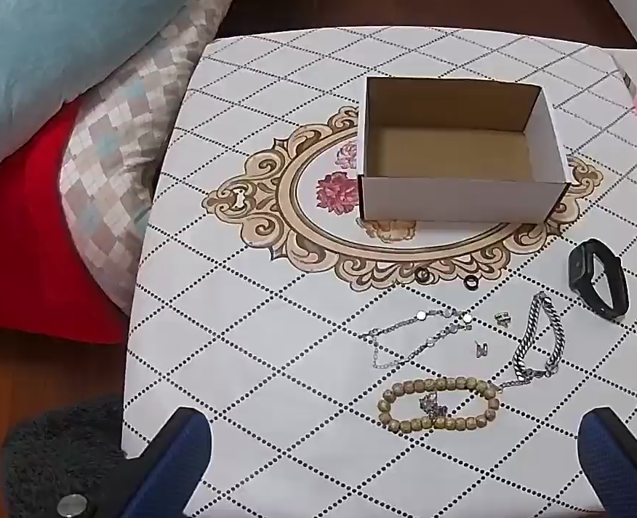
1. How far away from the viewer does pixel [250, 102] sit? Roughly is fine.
Approximately 0.49 metres
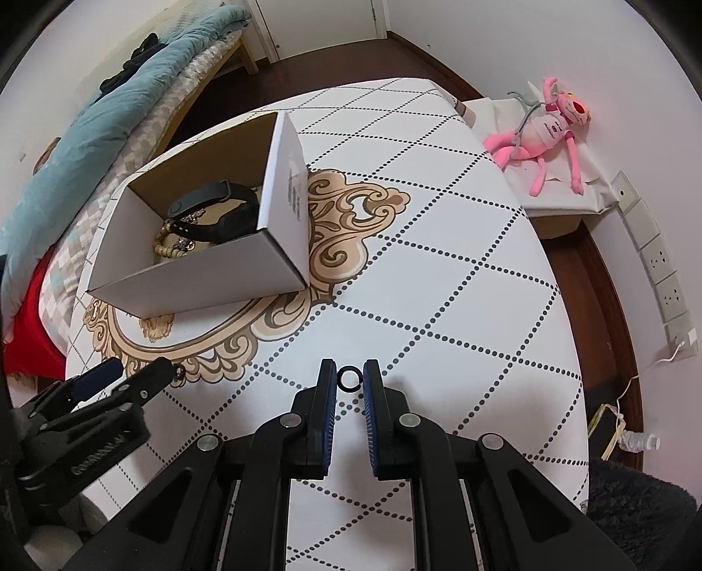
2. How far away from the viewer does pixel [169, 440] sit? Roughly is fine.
Approximately 0.16 metres
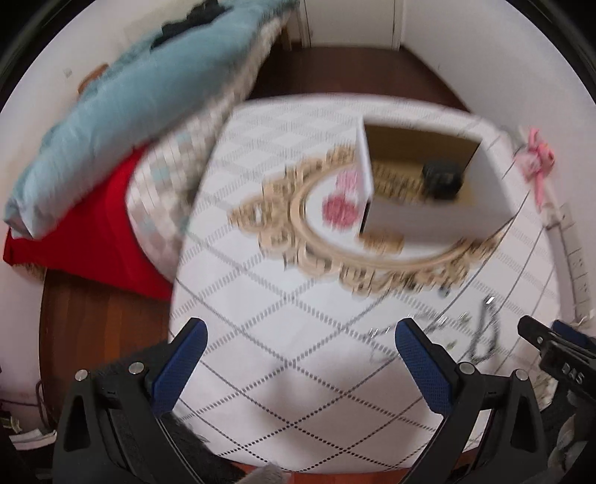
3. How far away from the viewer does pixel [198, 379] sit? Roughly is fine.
Approximately 0.21 metres
